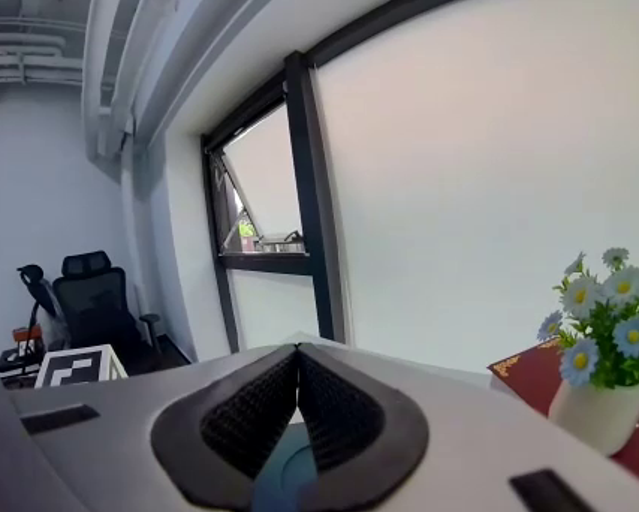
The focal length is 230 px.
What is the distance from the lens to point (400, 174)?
2.255 feet

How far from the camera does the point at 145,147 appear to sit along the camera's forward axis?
1562 mm

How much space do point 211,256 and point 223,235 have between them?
165 mm

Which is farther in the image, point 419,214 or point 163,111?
point 163,111

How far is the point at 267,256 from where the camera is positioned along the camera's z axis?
1.097 m

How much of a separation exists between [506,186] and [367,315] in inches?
25.00

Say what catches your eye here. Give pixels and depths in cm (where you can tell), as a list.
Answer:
- red book (527, 382)
- window (490, 154)
- office chair (93, 289): 110.1 cm
- flowers (621, 333)
- white pot (602, 415)

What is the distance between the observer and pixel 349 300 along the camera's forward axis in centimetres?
89.6

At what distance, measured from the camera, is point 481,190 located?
0.553 metres

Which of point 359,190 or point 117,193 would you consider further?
point 117,193

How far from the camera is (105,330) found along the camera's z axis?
107.3 cm

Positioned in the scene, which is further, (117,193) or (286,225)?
(117,193)

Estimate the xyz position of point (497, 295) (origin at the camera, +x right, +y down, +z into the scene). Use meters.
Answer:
(0.518, 0.123, 0.577)

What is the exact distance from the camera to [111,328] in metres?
1.106

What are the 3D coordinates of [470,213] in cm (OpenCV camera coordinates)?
(43.4, -11.4, 58.4)

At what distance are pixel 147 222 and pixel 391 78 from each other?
84.16 inches

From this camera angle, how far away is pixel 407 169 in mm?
669

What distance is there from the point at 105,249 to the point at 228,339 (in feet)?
4.867
